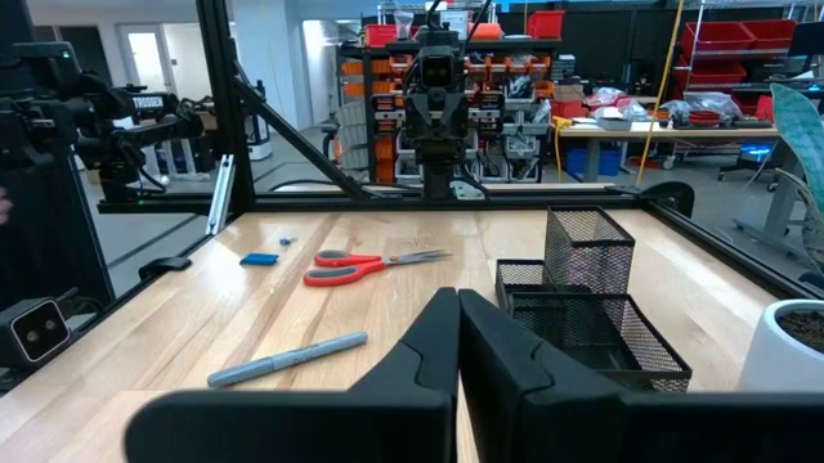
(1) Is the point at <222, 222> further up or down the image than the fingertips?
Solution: up
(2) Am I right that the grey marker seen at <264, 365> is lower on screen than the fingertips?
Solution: yes
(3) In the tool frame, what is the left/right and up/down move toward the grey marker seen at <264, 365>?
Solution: 13.7 centimeters to the left; 17.1 centimeters down
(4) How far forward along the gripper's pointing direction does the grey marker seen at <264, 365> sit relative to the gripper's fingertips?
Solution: 19.1 centimeters
